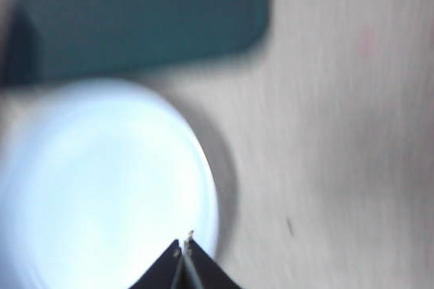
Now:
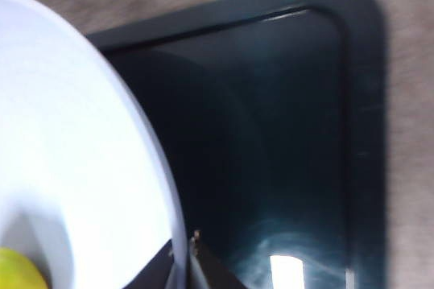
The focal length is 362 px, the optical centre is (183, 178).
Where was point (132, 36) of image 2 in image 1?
out of view
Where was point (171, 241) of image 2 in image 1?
on the gripper
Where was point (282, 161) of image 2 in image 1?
out of view
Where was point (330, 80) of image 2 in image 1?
out of view
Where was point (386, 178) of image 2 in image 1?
out of view
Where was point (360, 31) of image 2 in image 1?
out of view
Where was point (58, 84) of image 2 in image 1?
out of view
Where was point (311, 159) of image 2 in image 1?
out of view
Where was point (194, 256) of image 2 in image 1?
on the gripper
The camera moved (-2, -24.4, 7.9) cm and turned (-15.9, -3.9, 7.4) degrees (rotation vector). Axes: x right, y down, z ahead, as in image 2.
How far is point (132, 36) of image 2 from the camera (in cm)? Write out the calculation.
Match in image 1: out of view, so can't triangulate
Estimated depth ≈ 16.6 cm
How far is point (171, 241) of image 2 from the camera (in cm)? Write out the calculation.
Match in image 1: it moves with the camera, so can't triangulate
Estimated depth ≈ 12.2 cm
